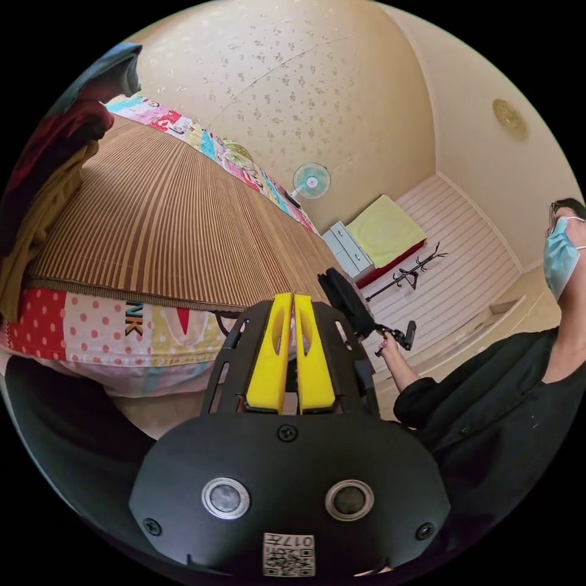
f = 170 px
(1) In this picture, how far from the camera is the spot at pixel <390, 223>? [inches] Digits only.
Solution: 90.5
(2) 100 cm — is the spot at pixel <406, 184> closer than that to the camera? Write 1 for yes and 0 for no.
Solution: 0
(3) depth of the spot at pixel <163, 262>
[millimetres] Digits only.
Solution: 235
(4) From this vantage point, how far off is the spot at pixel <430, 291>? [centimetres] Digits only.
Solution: 219.4
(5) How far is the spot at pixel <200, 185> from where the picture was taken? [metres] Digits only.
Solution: 0.469
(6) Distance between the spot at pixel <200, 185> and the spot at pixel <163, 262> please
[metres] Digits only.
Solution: 0.424
